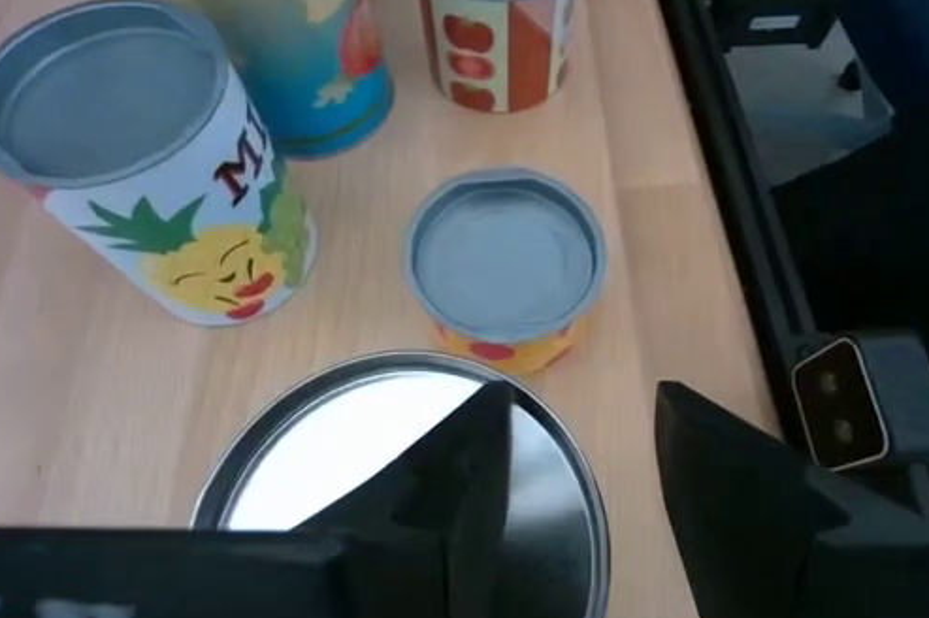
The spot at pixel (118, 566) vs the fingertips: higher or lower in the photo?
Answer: In the photo, the spot at pixel (118, 566) appears lower than the fingertips.
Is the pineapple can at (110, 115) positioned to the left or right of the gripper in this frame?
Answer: I'd say left.
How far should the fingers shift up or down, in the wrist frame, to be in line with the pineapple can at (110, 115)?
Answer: I'd say 0.046 meters up.
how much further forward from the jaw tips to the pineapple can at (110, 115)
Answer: Looks like 0.070 meters.
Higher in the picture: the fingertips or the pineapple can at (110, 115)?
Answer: The pineapple can at (110, 115) is higher in the picture.
